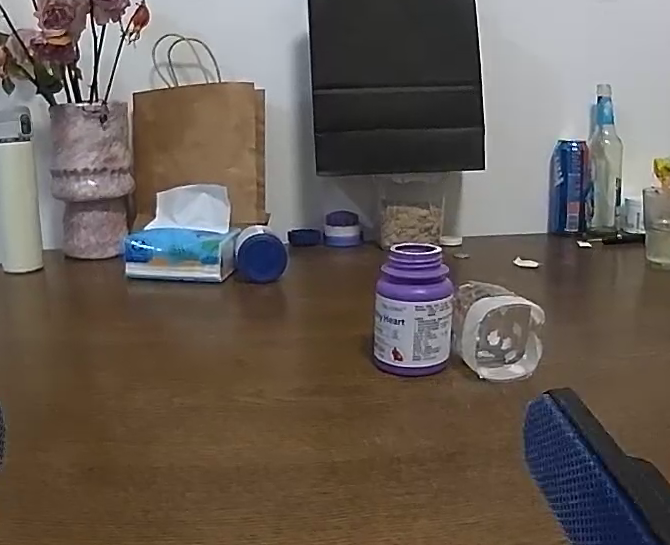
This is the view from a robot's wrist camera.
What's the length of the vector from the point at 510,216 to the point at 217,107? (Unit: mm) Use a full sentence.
Measured point to point, the point at 510,216 and the point at 217,107 are 541 mm apart.
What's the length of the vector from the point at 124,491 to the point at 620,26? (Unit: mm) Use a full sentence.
Measured point to point, the point at 124,491 and the point at 620,26 are 1101 mm apart.
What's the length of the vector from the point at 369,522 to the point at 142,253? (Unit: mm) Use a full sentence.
Measured point to point, the point at 369,522 and the point at 142,253 are 548 mm apart.
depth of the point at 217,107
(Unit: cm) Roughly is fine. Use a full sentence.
Measured from the camera, the point at 217,107 is 89 cm away.
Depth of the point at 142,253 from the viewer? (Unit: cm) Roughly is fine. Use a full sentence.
The point at 142,253 is at a depth of 76 cm.
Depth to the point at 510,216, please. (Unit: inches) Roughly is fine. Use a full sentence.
Measured from the camera, the point at 510,216 is 42 in away.
